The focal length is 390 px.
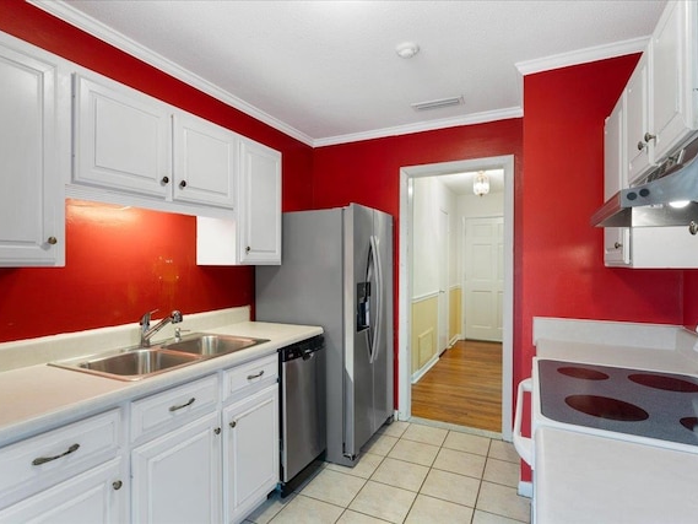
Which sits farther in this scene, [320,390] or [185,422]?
[320,390]

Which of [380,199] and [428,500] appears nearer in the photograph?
[428,500]

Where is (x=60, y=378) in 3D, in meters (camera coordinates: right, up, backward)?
(-1.10, -0.45, -1.48)

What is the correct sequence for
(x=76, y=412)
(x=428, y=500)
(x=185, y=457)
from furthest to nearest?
(x=428, y=500) > (x=185, y=457) > (x=76, y=412)

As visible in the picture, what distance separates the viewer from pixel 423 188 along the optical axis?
15.0 ft

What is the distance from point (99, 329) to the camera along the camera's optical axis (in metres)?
1.92

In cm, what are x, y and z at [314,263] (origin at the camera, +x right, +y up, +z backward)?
(-24, -1, -272)

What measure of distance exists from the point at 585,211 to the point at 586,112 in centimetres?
54

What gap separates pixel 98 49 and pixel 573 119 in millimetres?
2495

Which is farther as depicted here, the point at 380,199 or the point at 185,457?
the point at 380,199

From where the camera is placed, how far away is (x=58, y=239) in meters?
1.43

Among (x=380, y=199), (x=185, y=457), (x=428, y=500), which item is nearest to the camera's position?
(x=185, y=457)

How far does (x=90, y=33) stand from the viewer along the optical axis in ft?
6.08

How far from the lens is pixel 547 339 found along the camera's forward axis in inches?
86.8

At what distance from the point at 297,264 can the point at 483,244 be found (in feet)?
15.1

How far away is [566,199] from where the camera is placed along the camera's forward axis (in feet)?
7.22

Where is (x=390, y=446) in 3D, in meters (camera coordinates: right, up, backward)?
(0.31, -1.38, -2.95)

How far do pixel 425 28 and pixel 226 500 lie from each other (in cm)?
247

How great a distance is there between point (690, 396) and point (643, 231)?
2.01 ft

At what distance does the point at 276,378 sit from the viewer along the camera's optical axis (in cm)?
223

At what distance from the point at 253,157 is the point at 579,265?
1989mm

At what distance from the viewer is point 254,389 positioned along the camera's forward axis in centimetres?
205

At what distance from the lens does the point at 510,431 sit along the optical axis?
2.92m
